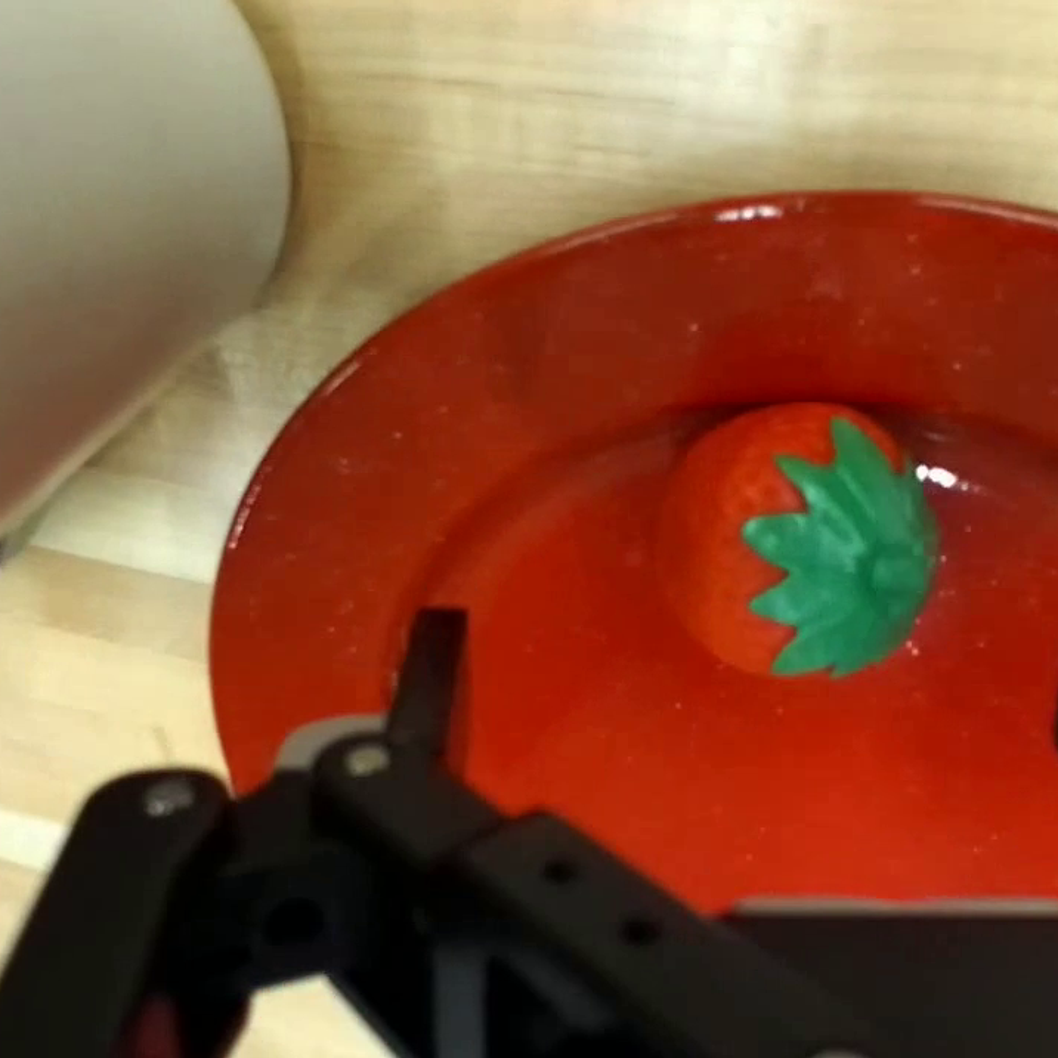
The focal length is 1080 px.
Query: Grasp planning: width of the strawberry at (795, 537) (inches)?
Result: approx. 1.6 in
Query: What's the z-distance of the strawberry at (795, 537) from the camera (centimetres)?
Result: approx. 15.5 cm
